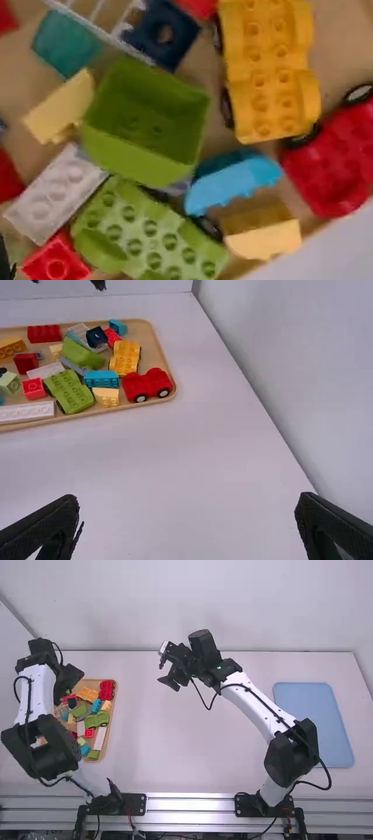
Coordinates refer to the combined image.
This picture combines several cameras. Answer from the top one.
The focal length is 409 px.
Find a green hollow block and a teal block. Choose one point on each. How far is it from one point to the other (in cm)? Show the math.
Green hollow block: pixel (146, 118), depth ≈ 24.3 cm
Teal block: pixel (233, 178), depth ≈ 25.1 cm
Gap in the image plane ≈ 6.5 cm
Depth gap = 25.1 - 24.3 = 0.8 cm
Total distance = √(gap in the image plane² + depth gap²) = √(6.5² + 0.8²) = 6.5 cm
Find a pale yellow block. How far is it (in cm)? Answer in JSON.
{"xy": [261, 232], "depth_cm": 25.6}
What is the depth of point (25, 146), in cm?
26.4
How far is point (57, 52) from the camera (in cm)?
24.3
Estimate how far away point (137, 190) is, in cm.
24.8
